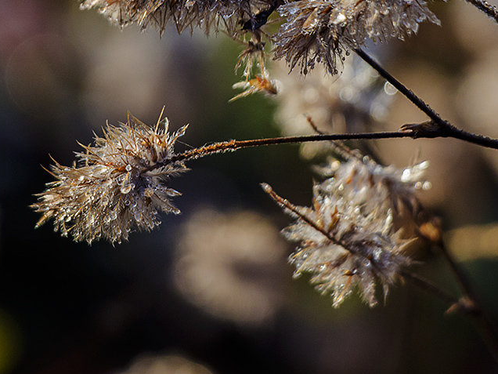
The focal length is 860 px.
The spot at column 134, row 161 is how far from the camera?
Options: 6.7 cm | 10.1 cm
6.7 cm
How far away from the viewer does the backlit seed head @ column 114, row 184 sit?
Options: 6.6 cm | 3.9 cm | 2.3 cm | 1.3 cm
6.6 cm
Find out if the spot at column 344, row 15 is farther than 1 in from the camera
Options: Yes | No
Yes
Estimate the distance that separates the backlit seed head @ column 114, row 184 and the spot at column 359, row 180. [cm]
2.1 cm
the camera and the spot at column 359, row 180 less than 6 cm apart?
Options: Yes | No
No
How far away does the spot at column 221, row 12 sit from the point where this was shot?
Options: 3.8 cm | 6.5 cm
6.5 cm
